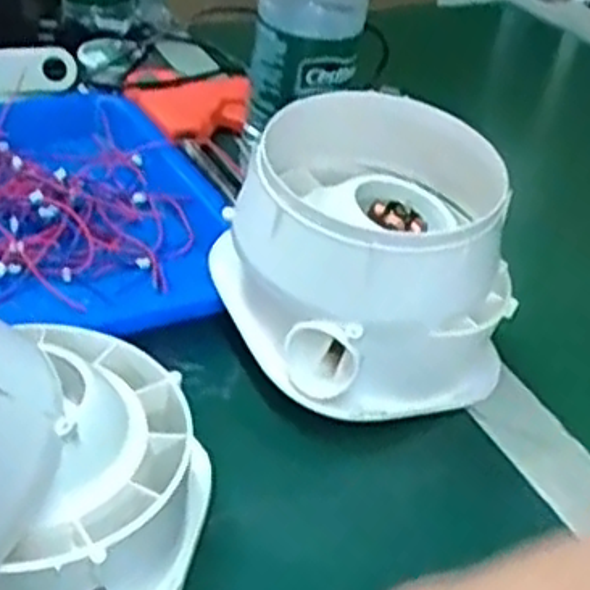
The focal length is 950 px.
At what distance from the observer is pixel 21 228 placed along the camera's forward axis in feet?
1.741

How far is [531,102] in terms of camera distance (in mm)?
1129

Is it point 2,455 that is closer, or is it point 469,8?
point 2,455

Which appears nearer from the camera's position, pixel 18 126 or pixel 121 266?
pixel 121 266

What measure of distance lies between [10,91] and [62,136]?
0.062m

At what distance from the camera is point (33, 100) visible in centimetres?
63.3

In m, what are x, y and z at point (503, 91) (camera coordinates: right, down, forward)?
(0.246, -0.241, 1.133)

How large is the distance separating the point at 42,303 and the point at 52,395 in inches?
7.05

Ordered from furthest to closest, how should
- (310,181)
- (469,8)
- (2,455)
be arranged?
(469,8) > (310,181) > (2,455)

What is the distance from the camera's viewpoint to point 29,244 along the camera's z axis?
0.512 m

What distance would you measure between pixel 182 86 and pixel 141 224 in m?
0.151

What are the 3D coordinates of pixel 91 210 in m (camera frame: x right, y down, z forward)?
(-0.120, -0.050, 0.554)

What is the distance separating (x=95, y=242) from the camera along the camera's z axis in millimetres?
527

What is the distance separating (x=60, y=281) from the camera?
0.505m

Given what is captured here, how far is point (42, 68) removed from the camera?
0.646 m

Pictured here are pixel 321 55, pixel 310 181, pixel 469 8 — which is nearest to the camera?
pixel 310 181

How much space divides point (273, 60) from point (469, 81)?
629mm

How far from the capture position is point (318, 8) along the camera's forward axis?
551 millimetres

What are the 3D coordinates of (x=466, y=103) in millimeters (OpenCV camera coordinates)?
(205, -229, 1147)

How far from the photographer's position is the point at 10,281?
0.507 meters

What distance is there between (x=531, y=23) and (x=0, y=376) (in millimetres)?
898

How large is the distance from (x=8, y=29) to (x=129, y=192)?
9.86 inches

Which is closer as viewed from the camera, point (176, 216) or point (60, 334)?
point (60, 334)
